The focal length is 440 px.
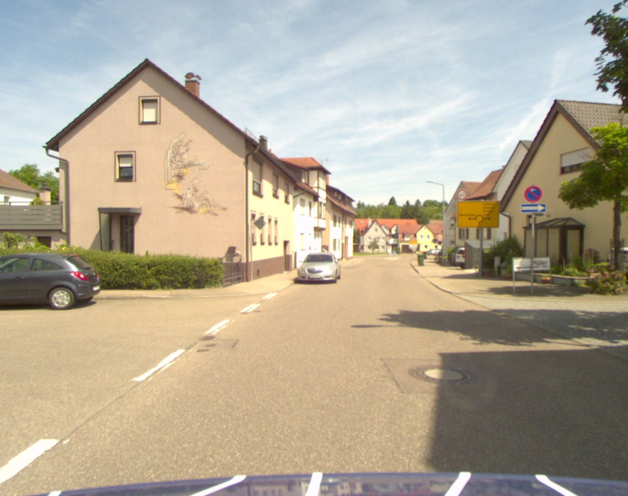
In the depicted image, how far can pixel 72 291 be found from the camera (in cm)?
1119

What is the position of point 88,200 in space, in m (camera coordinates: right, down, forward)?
(-10.06, -2.09, 19.59)

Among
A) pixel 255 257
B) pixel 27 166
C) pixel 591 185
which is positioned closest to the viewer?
pixel 591 185

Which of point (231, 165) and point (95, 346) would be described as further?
point (231, 165)

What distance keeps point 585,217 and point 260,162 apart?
15.1 metres

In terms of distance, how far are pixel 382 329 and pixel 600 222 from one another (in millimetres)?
15196

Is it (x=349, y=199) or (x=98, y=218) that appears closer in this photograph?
(x=98, y=218)

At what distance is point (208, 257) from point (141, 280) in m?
4.40

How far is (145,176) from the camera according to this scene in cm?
1929

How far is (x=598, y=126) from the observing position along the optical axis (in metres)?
14.4

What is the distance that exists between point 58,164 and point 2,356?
1508 centimetres

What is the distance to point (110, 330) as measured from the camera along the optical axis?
9085 millimetres

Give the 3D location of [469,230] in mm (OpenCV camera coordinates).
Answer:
(16775, -1868, 46823)

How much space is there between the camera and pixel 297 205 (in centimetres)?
3471

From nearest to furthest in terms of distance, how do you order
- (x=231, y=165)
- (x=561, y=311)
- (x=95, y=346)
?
(x=95, y=346) < (x=561, y=311) < (x=231, y=165)

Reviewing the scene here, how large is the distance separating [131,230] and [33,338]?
1190 cm

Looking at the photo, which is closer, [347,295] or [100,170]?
[347,295]

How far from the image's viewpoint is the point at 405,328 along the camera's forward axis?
824 cm

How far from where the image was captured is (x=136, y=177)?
1930 cm

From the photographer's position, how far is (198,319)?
10610 mm

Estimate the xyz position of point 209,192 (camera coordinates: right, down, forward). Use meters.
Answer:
(-4.51, -2.40, 19.00)

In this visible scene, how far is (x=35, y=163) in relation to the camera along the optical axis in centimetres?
5682

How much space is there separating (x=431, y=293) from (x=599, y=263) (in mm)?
7139
